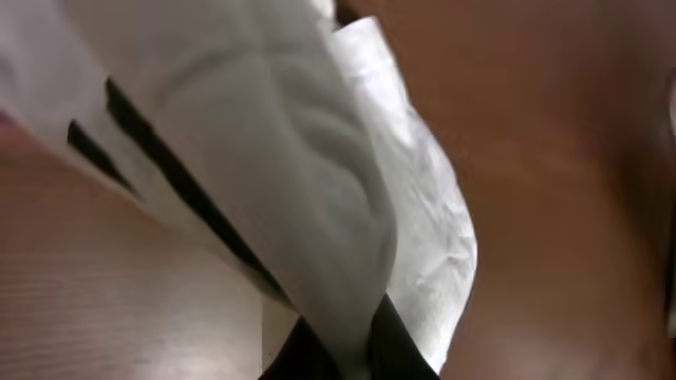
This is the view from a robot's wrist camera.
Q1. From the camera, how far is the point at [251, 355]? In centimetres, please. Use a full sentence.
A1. The point at [251, 355] lies at roughly 19.7 cm from the camera.

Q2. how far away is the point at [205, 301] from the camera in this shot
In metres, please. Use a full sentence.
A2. The range from the camera to the point at [205, 301] is 0.186 m.

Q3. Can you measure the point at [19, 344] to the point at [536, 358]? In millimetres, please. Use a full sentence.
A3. The distance of the point at [19, 344] from the point at [536, 358] is about 364 mm.

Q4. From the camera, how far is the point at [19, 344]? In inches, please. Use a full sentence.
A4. The point at [19, 344] lies at roughly 6.0 in from the camera.

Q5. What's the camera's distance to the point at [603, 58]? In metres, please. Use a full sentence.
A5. The z-distance from the camera to the point at [603, 58] is 0.334 m.

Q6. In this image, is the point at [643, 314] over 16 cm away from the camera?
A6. Yes

